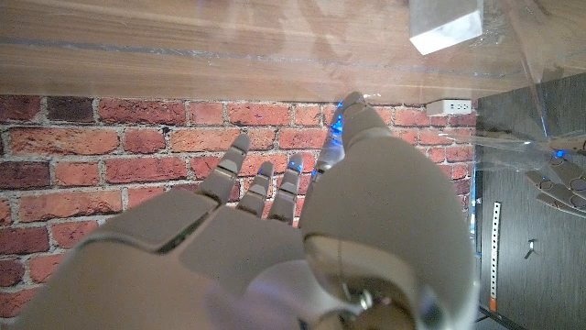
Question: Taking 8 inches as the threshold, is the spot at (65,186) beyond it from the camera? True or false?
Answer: true

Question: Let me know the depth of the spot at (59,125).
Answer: 18.5 inches

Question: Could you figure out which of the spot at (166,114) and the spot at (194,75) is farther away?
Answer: the spot at (166,114)

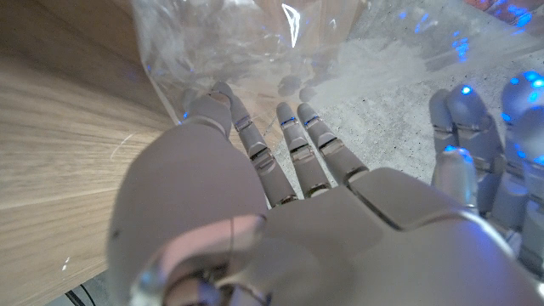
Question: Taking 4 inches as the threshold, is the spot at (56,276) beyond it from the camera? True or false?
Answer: true

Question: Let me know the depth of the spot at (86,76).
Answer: 3.4 inches

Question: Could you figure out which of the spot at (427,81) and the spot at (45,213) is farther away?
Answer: the spot at (427,81)

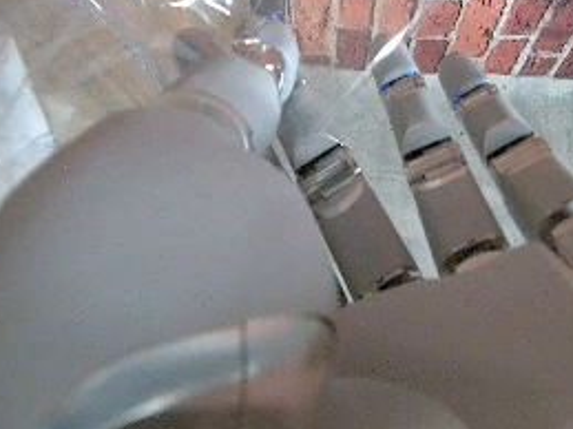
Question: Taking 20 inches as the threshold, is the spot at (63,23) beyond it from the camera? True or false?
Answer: false

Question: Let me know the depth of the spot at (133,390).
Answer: 1.9 inches

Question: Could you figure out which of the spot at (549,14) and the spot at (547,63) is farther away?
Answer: the spot at (547,63)

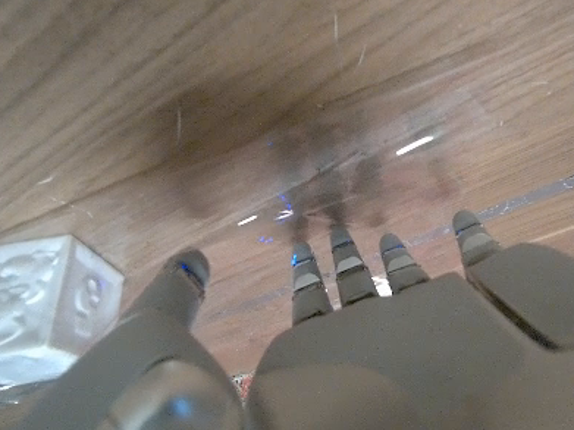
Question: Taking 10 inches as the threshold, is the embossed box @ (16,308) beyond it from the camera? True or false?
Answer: false

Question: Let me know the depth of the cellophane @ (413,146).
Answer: 6.2 inches

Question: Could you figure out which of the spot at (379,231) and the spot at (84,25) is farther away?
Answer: the spot at (379,231)

